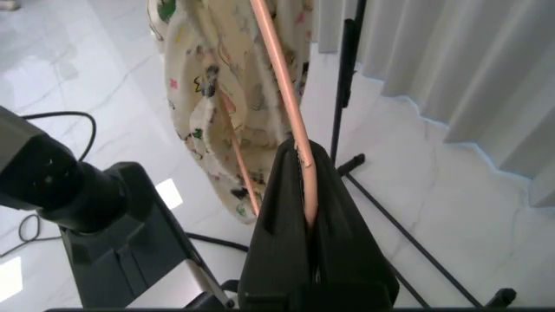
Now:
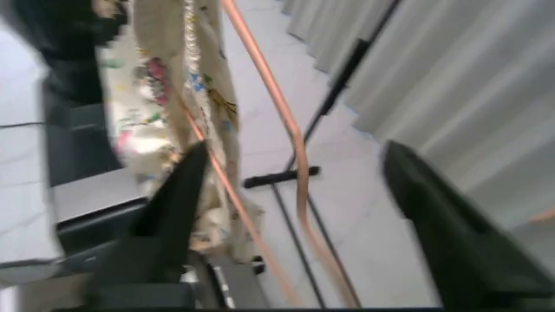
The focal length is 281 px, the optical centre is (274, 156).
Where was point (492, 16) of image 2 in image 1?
out of view
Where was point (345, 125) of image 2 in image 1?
[373, 96]
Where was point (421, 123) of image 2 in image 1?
[456, 64]
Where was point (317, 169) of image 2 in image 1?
[363, 157]
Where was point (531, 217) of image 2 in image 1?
out of view
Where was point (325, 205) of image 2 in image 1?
[384, 191]
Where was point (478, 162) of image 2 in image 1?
[544, 82]
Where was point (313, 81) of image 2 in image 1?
[323, 66]
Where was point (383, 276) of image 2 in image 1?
[477, 244]
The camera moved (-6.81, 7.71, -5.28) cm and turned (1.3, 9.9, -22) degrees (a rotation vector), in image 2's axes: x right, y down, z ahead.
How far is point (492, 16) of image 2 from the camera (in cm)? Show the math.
In image 1: out of view, so can't triangulate
Depth: about 102.9 cm
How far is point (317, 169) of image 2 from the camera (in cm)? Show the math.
In image 1: (363, 157)
Lens distortion: small
Corrected for the turn = (363, 157) rotated by (-1.3, -9.9, 22) degrees = (305, 186)
Shift in y = 186 - 169 = 17 px
Pixels from centre = 186 - 156 = 30 px
Depth = (focal length * move down - pixels from centre * move ahead) / shift = (281 * 7.71 - 30 * (-5.28)) / 17 = (2166.51 - (-158.4)) / 17 = 2324.91 / 17 = 136.8 cm
